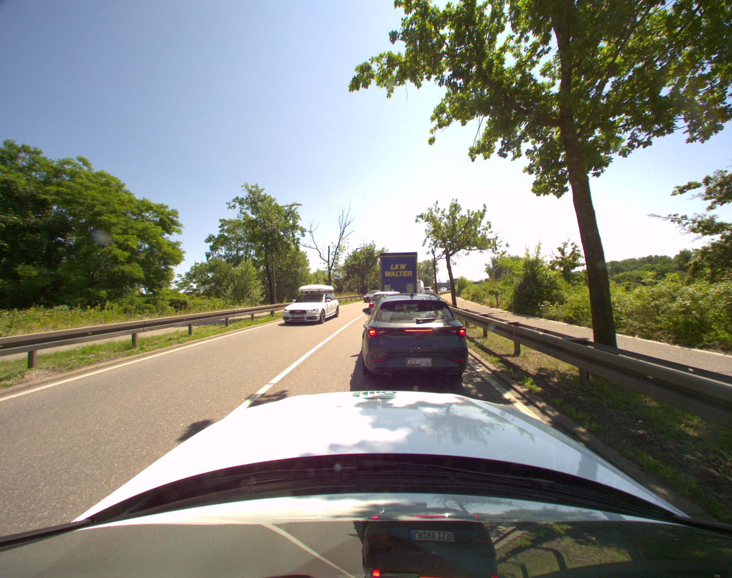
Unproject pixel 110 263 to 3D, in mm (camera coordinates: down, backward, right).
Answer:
(-1593, -18450, -17528)

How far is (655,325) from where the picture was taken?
6469 mm

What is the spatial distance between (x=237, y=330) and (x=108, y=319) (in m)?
9.26

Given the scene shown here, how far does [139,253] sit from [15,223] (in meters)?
5.79

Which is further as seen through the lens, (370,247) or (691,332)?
(370,247)

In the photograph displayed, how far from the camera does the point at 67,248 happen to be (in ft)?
59.8

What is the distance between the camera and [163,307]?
19434 millimetres

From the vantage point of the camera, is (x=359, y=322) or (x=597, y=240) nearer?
(x=597, y=240)

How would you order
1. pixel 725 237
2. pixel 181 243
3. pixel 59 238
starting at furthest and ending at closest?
pixel 181 243 → pixel 59 238 → pixel 725 237

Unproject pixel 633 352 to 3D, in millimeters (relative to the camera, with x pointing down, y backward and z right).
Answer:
(1286, -5488, 5254)

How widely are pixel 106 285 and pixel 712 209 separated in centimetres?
3161

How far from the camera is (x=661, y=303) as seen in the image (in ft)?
21.4

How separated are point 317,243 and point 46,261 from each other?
59.3 feet

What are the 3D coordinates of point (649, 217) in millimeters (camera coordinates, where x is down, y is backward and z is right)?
(-2924, -11635, 11847)

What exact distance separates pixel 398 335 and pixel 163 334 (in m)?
9.35

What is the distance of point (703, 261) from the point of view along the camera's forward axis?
10044 mm

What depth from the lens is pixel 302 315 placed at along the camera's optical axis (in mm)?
12911

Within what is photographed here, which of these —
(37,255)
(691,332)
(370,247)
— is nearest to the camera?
(691,332)

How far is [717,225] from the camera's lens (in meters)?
10.5

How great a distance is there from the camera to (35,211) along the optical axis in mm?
17345

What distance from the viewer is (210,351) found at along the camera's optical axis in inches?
272

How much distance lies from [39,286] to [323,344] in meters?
18.4

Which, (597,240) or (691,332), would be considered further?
(691,332)
